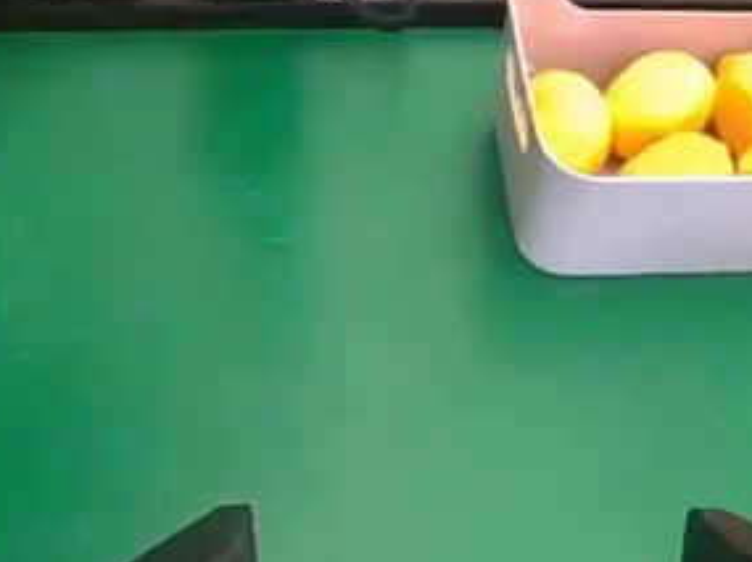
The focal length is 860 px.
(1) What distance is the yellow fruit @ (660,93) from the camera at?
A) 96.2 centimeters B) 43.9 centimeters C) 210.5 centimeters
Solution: B
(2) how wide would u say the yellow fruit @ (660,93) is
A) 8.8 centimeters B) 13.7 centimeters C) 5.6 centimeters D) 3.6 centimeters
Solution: C
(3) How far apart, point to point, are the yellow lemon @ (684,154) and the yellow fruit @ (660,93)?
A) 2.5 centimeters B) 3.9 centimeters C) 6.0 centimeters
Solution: B
